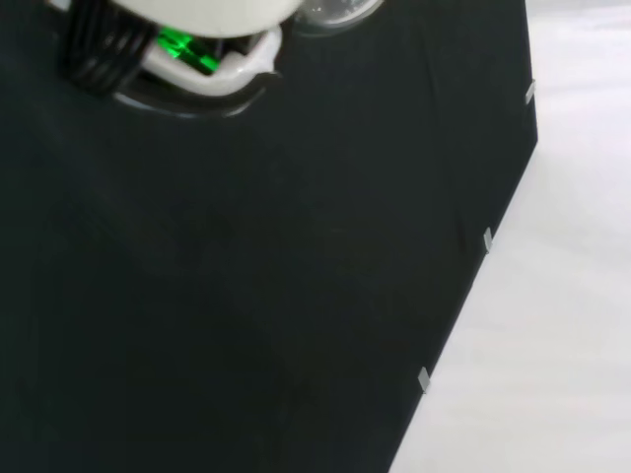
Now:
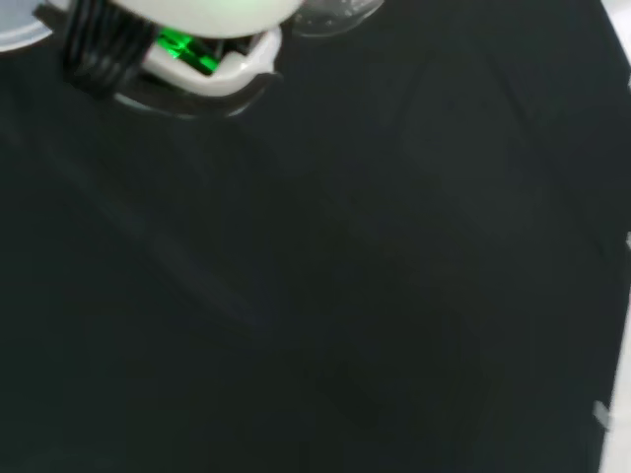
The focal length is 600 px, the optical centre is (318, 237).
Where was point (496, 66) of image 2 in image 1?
[424, 50]
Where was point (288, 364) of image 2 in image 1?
[179, 295]
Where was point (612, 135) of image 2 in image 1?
[497, 138]
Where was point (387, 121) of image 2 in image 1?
[321, 79]
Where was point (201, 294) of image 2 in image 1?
[111, 213]
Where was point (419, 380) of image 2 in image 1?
[290, 328]
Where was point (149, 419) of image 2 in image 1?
[35, 327]
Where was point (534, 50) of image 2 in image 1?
[458, 43]
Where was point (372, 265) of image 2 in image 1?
[275, 215]
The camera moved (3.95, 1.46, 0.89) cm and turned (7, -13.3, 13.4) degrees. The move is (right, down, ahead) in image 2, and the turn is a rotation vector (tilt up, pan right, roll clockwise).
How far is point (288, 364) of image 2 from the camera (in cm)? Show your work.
In image 1: (179, 295)
Lens distortion: small
Corrected for the turn = (179, 295) rotated by (-7, 13.3, -13.4) degrees = (344, 382)
Shift in x = 344 − 288 = 56 px
Pixels from centre = 344 − 318 = 26 px
Depth = (focal length × move right − pixels from centre × move ahead) / shift = (600 × 3.95 − 26 × 0.89) / 56 = (2370 − 23.14) / 56 = 2346.86 / 56 = 41.9 cm
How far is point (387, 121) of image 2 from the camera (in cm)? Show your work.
In image 1: (321, 79)
Lens distortion: small
Corrected for the turn = (321, 79) rotated by (-7, 13.3, -13.4) degrees = (431, 140)
Shift in x = 431 − 387 = 44 px
Pixels from centre = 431 − 318 = 113 px
Depth = (focal length × move right − pixels from centre × move ahead) / shift = (600 × 3.95 − 113 × 0.89) / 44 = (2370 − 100.57) / 44 = 2269.43 / 44 = 51.6 cm
